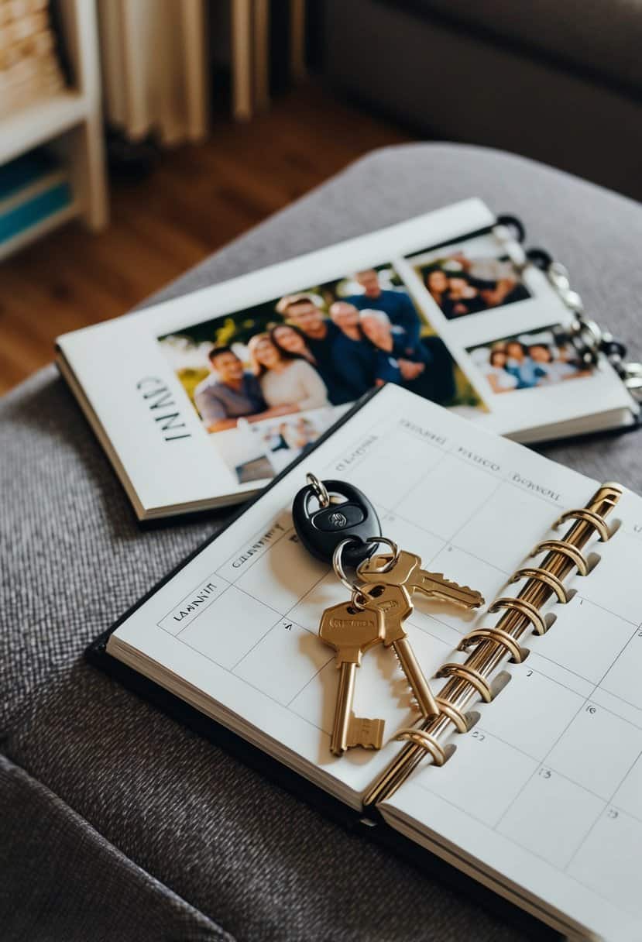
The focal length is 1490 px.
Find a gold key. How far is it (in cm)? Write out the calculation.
Position in the image: (349, 653)
Edge pixels: (349, 602), (353, 745)
Span in the image = sqrt((353 - 349)^2 + (745 - 602)^2) = 143 px
Physical span ≈ 5.5 cm
Distance from the camera = focal length * physical span / span in the image = 1490 * 5.5 / 143 = 57.3 cm
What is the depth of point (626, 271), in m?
0.78
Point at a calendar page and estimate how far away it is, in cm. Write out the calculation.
Position in the image: (288, 593)
Edge pixels: (179, 694), (555, 465)
Span in the image = sqrt((555 - 179)^2 + (694 - 465)^2) = 440 px
Physical span ≈ 17.7 cm
Distance from the camera = focal length * physical span / span in the image = 1490 * 17.7 / 440 = 59.9 cm
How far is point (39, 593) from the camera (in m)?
0.64
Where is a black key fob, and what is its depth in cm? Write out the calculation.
Position in the image: (336, 522)
Edge pixels: (295, 498), (375, 545)
Span in the image = sqrt((375 - 295)^2 + (545 - 498)^2) = 93 px
Physical span ≈ 3.8 cm
Distance from the camera = focal length * physical span / span in the image = 1490 * 3.8 / 93 = 60.9 cm
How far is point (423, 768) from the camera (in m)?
0.54
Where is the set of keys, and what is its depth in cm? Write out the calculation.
Position in the image: (369, 603)
Edge pixels: (346, 484), (380, 746)
Span in the image = sqrt((380 - 346)^2 + (746 - 484)^2) = 264 px
Physical span ≈ 10.3 cm
Distance from the camera = focal length * physical span / span in the image = 1490 * 10.3 / 264 = 58.1 cm
